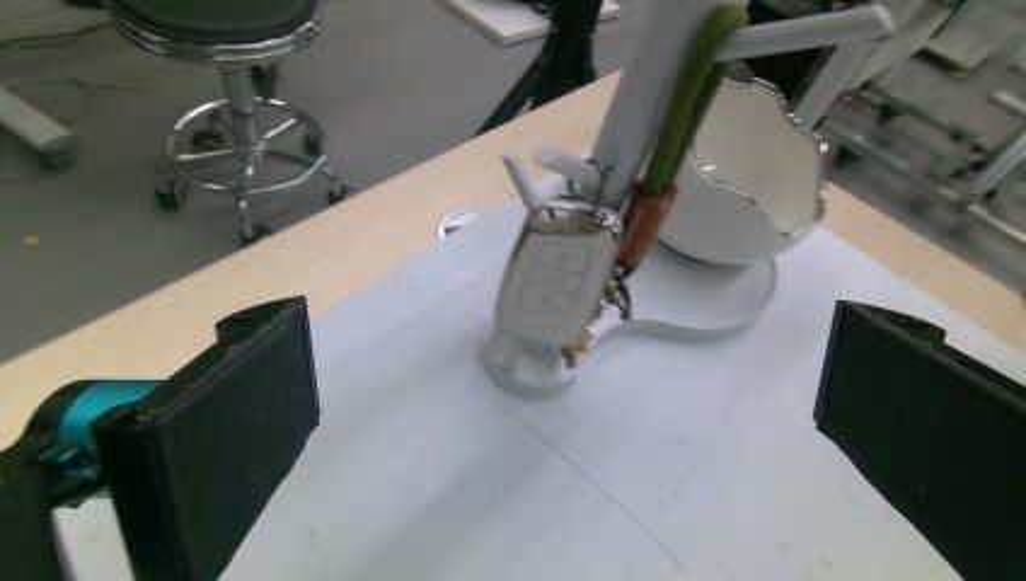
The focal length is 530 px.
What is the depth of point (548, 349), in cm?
28.9
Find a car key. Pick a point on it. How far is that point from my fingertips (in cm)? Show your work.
Where the fingertips would meet: pixel (558, 325), depth ≈ 11.4 cm
Car key: pixel (557, 277), depth ≈ 21.2 cm
Forward = object depth − fingertip depth = 21.2 − 11.4 = 9.8 cm
Right of the fingertips ≈ 0.8 cm
Down from the fingertips ≈ -1.3 cm
Distance = √(forward² + right² + down²) = √(9.8² + 0.8² + (-1.3)²) = 9.9 cm
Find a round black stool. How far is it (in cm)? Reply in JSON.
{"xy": [243, 146], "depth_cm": 106.8}
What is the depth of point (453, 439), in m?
0.26
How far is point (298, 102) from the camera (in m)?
1.45
